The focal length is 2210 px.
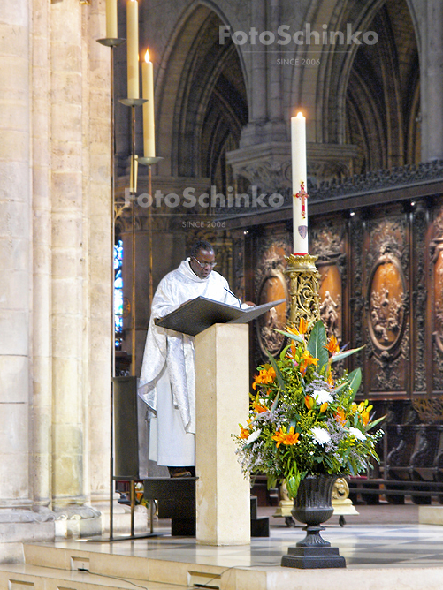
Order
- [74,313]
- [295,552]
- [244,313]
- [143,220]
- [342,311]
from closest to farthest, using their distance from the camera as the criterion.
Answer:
[295,552] < [244,313] < [74,313] < [342,311] < [143,220]

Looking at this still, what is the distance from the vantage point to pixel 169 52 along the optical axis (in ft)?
139

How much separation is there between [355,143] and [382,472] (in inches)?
1012

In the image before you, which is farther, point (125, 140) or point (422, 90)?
point (125, 140)

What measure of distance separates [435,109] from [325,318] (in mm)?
3476

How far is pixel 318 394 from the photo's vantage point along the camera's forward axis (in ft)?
30.7

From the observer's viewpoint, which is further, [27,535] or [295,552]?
[27,535]

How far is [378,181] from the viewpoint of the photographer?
96.7 feet

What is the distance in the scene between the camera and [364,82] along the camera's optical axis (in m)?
48.3

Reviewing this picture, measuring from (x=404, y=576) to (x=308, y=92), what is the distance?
26806mm

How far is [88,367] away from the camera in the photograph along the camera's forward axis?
15.4 meters

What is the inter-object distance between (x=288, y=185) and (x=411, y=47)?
12.5 metres

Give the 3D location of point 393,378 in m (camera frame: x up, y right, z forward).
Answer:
(-1.11, 2.28, 29.23)

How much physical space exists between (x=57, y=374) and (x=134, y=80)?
1.99 metres

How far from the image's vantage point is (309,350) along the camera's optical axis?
974 cm

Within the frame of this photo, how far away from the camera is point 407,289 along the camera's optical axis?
28.9 metres

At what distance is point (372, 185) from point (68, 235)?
50.4 feet

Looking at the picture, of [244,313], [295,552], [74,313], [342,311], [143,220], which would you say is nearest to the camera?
[295,552]

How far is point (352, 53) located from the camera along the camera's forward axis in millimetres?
36354

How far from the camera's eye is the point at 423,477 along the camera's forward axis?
24.6 metres

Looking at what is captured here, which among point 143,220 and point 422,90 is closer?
point 422,90

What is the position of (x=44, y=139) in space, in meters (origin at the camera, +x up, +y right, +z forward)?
(1.01, -1.15, 14.38)

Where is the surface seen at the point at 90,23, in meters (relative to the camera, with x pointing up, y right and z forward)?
(1.99, -0.96, 16.16)
